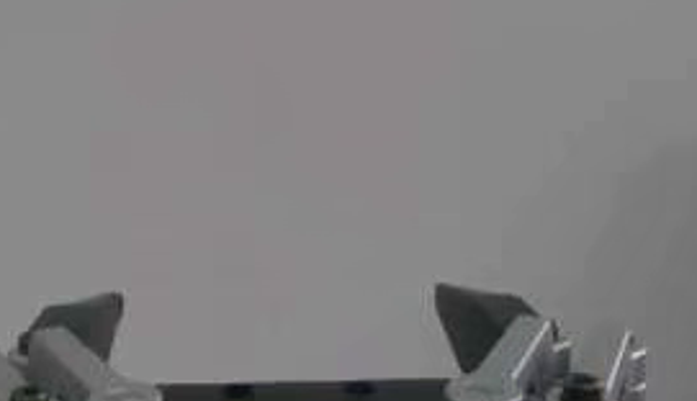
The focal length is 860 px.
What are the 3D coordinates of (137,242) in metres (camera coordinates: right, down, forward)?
(-0.151, 0.030, 0.603)

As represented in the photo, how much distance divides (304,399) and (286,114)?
0.48m

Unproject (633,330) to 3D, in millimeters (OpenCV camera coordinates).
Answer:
(227, 102, 723)

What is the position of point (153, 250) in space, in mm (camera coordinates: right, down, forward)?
(-141, 36, 606)

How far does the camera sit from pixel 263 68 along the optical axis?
2.072ft

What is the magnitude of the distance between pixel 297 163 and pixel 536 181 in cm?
19.8

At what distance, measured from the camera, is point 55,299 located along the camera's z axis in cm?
58.7

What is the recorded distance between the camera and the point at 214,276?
0.62 metres

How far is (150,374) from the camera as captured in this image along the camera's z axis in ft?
1.99

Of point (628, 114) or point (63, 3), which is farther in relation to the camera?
point (628, 114)

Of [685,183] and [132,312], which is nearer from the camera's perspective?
[132,312]

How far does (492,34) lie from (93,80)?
1.043 feet

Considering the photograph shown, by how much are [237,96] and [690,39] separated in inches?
15.76

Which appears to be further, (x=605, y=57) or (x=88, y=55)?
(x=605, y=57)

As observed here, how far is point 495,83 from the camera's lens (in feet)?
2.27

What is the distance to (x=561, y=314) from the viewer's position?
2.310 ft

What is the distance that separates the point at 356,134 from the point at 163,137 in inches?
5.79

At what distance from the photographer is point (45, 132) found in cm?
58.2

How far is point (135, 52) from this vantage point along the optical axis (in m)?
0.60

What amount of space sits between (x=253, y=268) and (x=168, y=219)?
7.2 cm

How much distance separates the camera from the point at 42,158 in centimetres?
58.2
